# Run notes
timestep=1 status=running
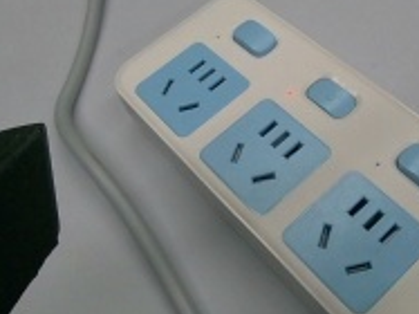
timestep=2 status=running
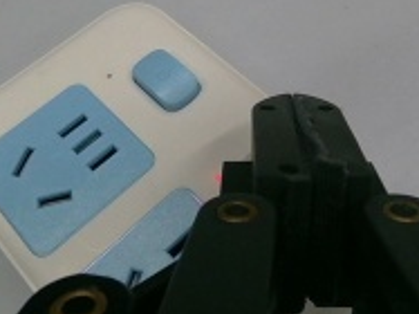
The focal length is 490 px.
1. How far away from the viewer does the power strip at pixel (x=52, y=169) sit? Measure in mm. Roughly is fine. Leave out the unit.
120
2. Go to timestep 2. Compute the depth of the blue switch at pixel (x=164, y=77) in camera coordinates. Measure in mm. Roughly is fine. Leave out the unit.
126
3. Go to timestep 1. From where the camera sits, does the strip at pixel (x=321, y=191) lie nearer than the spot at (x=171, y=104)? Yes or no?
Yes
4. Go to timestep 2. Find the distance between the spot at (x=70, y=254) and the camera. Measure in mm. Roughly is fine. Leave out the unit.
110
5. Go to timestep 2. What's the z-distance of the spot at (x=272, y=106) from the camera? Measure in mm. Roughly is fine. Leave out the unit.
107
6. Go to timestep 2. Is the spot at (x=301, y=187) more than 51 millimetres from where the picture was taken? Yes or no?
Yes
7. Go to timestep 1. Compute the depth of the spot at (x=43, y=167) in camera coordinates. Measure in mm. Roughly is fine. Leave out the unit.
89
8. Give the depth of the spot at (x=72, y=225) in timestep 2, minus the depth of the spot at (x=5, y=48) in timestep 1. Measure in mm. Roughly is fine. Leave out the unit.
-154
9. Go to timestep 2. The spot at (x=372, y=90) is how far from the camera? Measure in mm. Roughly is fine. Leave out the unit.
151
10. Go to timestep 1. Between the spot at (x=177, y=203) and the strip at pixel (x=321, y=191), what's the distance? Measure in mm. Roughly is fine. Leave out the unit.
65
